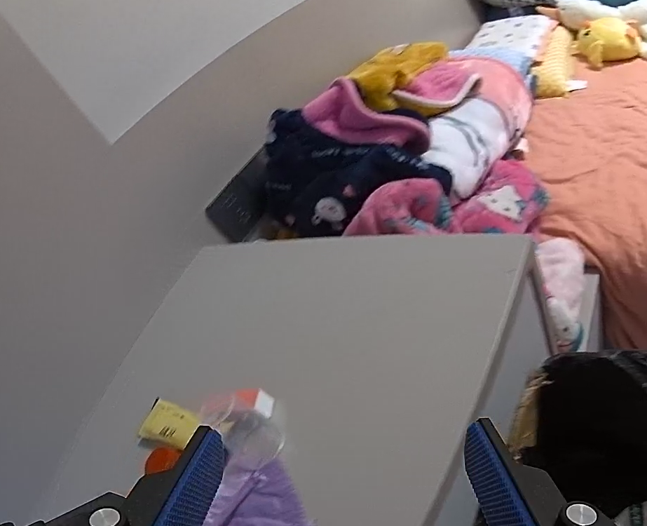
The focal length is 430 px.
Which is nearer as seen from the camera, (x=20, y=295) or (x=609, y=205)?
(x=20, y=295)

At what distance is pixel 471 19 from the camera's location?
139.2 cm

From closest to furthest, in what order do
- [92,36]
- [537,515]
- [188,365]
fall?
[537,515], [188,365], [92,36]

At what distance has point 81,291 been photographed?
52.2 centimetres

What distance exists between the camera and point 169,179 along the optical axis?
62.0 cm

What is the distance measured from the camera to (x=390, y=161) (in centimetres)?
54.6

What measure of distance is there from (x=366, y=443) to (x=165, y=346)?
0.334m

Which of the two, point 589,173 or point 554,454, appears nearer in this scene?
point 554,454

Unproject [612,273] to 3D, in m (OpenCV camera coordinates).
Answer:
(0.471, 0.002, 0.592)

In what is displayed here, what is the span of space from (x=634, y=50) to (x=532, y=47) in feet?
1.046

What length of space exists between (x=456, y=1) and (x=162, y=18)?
1.169 meters

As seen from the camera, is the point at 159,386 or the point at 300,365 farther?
the point at 159,386

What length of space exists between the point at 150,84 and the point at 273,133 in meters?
0.210

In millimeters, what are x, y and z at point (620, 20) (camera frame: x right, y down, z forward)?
(862, -774, 912)

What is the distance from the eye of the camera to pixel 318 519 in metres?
0.240

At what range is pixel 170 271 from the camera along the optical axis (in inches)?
24.52

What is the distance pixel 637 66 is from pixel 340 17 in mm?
820

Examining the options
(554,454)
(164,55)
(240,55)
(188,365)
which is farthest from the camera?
(240,55)

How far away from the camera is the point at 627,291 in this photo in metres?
0.587

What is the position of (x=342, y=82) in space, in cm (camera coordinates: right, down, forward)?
(2.4, -25.7, 57.2)

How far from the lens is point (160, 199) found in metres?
0.610

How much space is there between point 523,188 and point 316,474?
57.5 centimetres

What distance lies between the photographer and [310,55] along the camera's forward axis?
821 mm
